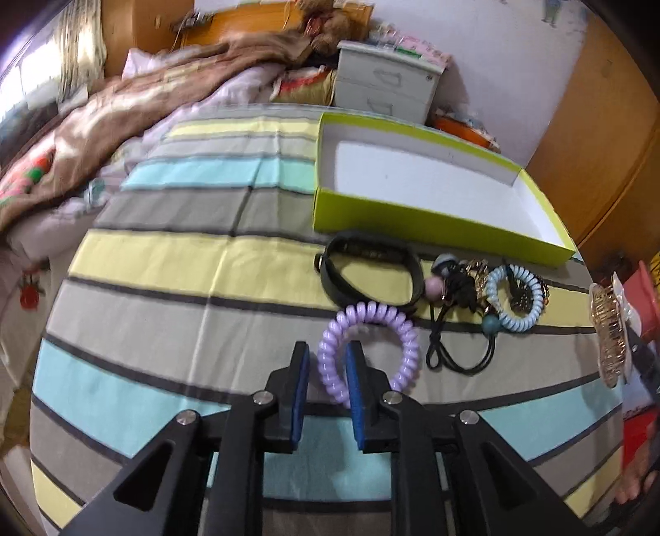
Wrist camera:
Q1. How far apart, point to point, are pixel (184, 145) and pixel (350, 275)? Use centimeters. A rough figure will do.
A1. 25 centimeters.

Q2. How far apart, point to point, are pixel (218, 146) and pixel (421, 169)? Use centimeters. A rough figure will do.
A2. 22 centimeters.

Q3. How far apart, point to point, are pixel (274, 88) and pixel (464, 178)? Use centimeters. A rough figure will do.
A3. 73 centimeters.

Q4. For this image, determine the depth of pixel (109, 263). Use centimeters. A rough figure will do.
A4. 14 centimeters.

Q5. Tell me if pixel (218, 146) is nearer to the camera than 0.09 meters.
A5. No.

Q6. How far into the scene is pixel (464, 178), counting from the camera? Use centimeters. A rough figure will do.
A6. 24 centimeters.

